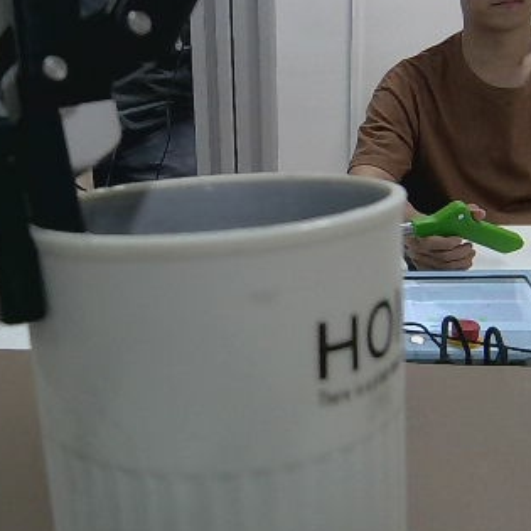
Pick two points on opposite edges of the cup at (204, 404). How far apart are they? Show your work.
Actual span ≈ 10.1 cm
Opposite edges: (40, 405), (404, 403)
Span in the image = √((404 - 40)² + (405 - 403)²) = 364 px
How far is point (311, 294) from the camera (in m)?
0.185
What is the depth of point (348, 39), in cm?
240.5
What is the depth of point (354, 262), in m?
0.191
